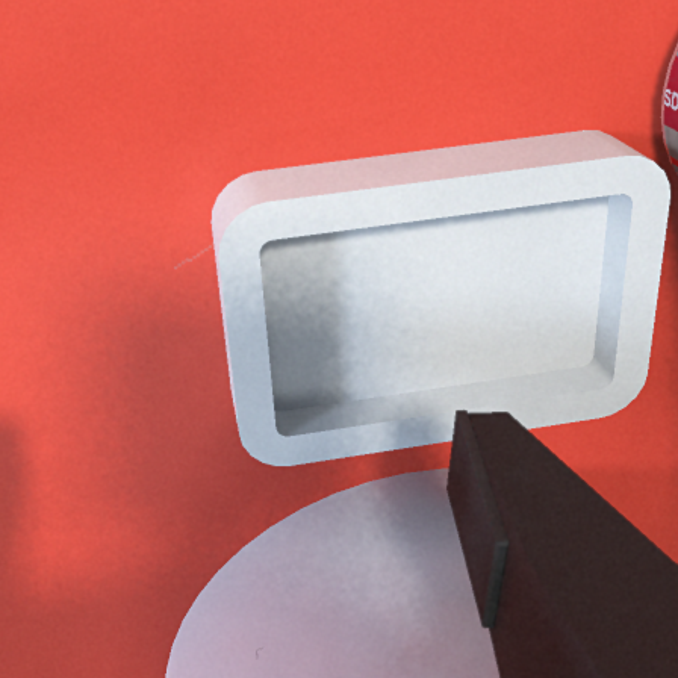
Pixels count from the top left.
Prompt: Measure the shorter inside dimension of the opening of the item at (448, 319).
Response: ~3.9 cm.

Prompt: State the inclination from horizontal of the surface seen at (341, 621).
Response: ~83 deg.

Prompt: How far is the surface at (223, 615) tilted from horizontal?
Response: ~83 deg.

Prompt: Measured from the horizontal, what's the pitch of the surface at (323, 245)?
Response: ~0 deg.

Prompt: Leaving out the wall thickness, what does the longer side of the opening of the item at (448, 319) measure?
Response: ~6.4 cm.

